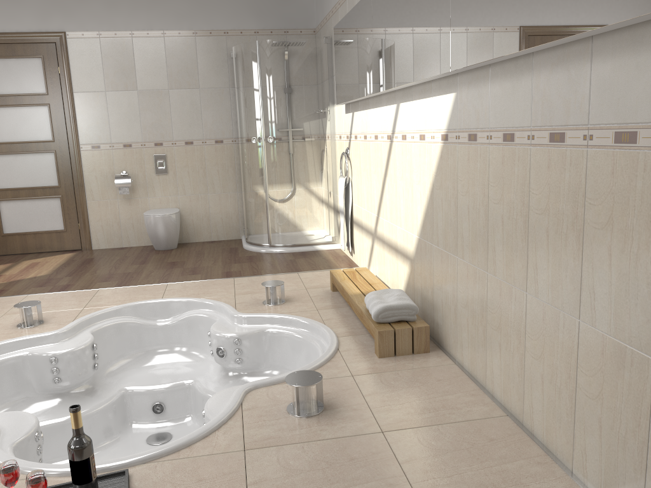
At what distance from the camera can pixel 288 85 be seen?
5002mm

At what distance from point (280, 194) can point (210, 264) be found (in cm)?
90

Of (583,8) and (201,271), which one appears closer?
(583,8)

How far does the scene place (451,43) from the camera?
2242 millimetres

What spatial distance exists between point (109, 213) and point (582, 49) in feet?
16.8

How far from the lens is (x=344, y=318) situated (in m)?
3.34

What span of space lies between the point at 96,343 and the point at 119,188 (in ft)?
8.17

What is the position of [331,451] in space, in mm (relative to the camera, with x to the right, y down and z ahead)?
(21, 717, 1946)

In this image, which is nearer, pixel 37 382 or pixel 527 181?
pixel 527 181

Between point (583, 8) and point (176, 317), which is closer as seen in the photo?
point (583, 8)

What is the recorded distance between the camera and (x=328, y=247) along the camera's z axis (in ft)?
17.4

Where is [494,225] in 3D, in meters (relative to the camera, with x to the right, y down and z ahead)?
(0.65, -0.07, 2.17)

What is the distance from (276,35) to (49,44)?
2.19m

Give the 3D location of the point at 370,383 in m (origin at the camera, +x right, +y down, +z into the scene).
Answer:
(0.20, 0.61, 2.46)

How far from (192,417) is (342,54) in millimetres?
2765

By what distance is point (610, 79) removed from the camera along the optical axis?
146 centimetres

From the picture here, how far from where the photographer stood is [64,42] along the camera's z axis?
5.40 meters

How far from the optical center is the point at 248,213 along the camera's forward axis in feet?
17.8

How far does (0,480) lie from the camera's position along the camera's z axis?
5.39ft

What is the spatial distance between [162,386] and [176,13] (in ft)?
12.4

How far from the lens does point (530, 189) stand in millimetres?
1891

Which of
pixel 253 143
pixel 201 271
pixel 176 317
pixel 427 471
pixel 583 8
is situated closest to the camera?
pixel 583 8

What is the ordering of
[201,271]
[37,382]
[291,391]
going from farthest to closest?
[201,271] > [37,382] > [291,391]
